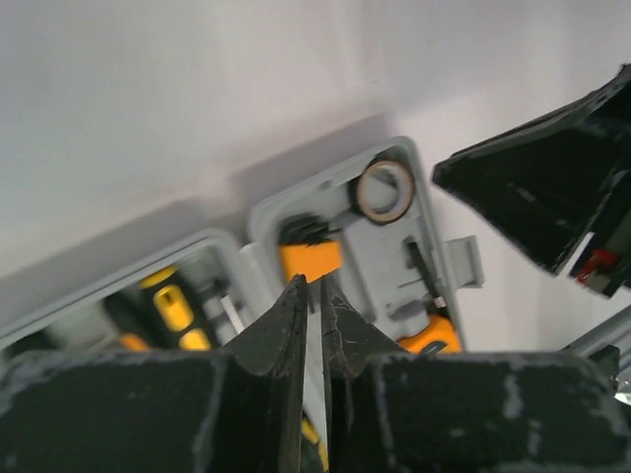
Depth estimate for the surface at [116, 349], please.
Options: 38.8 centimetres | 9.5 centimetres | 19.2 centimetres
19.2 centimetres

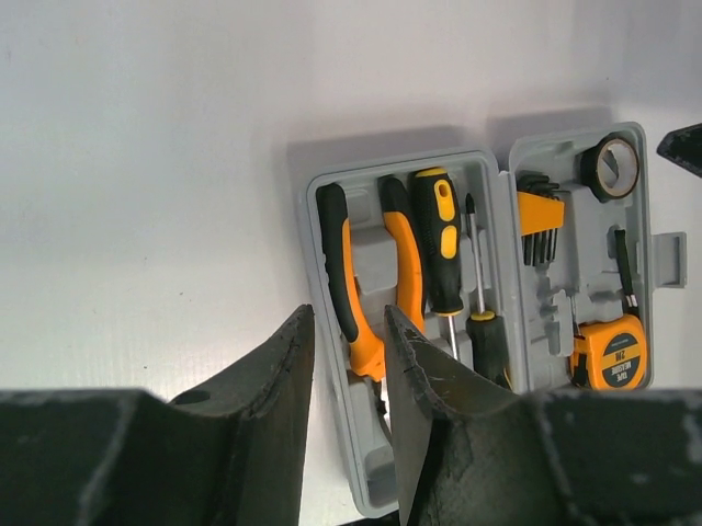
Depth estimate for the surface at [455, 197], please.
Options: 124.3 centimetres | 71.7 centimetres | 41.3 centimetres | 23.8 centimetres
23.8 centimetres

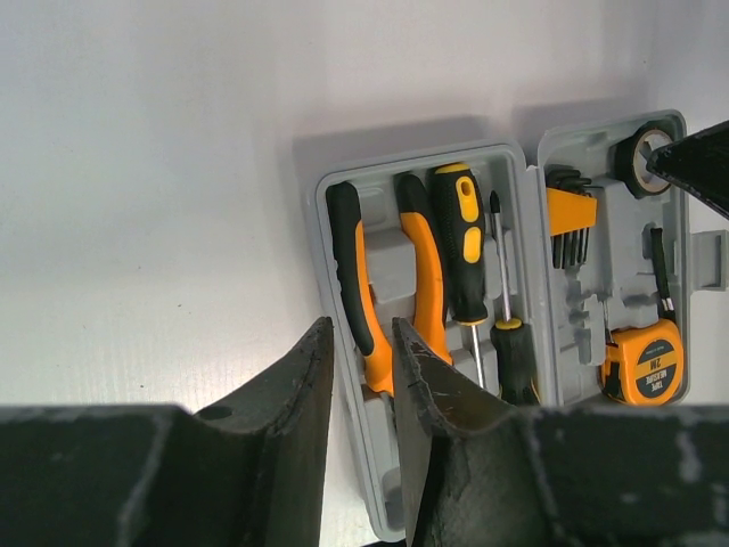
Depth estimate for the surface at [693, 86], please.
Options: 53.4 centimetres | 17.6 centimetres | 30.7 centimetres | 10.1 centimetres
30.7 centimetres

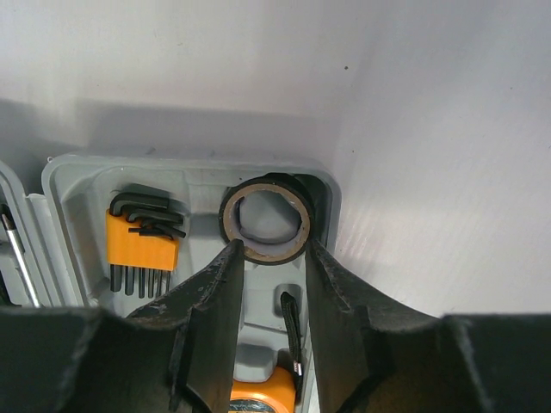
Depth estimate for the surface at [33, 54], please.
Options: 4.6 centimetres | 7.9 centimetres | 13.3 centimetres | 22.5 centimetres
13.3 centimetres

